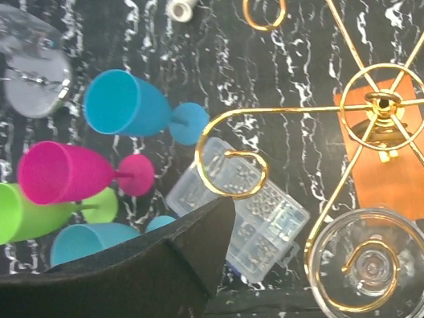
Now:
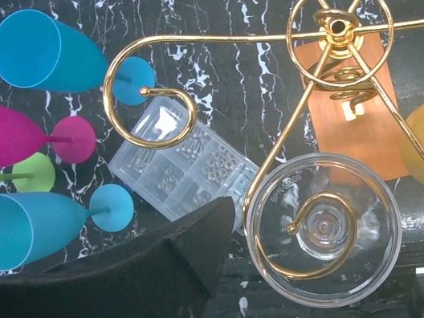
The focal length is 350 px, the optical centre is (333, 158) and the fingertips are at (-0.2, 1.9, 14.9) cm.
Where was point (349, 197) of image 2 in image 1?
[391, 241]
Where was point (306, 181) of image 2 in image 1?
[356, 230]
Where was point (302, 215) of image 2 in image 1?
[353, 258]
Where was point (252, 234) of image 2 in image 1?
[314, 273]
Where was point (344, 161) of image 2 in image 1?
[387, 215]
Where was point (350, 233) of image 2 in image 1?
[393, 273]
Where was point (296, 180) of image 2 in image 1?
[348, 229]
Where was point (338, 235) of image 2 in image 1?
[383, 275]
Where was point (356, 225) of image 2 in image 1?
[396, 265]
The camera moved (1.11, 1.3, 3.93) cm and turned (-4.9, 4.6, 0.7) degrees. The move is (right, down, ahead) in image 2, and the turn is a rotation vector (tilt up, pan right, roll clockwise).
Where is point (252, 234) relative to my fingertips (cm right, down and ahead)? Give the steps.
In image 1: (314, 273)
Lens distortion: small
Corrected for the turn = (314, 273) rotated by (4.9, -4.6, -0.7) degrees = (288, 242)
Parallax in x = 288 - 252 = 36 px
Pixels from centre = 288 - 333 = -45 px
Depth = (focal length * move right - pixels from centre * move ahead) / parallax = (350 * 1.11 - (-45) * 3.93) / 36 = (388.5 - (-176.85)) / 36 = 565.35 / 36 = 15.7 cm
Right of the camera = (x - centre x) * depth / focal length = (252 - 333) * 15.7 / 350 = -3.6 cm
Down from the camera = (y - centre y) * depth / focal length = (234 - 158) * 15.7 / 350 = 3.4 cm
From the fingertips = (right, down, depth) - fingertips = (-3.6, 3.4, 15.7) - (-0.2, 1.9, 14.9) = (-3.4, 1.5, 0.8) cm
Between the fingers? maybe
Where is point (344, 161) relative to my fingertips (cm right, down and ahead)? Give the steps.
In image 1: (387, 215)
Lens distortion: small
Corrected for the turn = (387, 215) rotated by (4.9, -4.6, -0.7) degrees = (359, 184)
Parallax in y = 184 - 161 = 23 px
Pixels from centre = 184 - 158 = 26 px
Depth = (focal length * move down - pixels from centre * move ahead) / parallax = (350 * 1.3 - 26 * 3.93) / 23 = (455 - 102.18) / 23 = 352.82 / 23 = 15.3 cm
Right of the camera = (x - centre x) * depth / focal length = (344 - 333) * 15.3 / 350 = 0.5 cm
Down from the camera = (y - centre y) * depth / focal length = (161 - 158) * 15.3 / 350 = 0.1 cm
From the fingertips = (right, down, depth) - fingertips = (0.5, 0.1, 15.3) - (-0.2, 1.9, 14.9) = (0.7, -1.8, 0.4) cm
Between the fingers? no
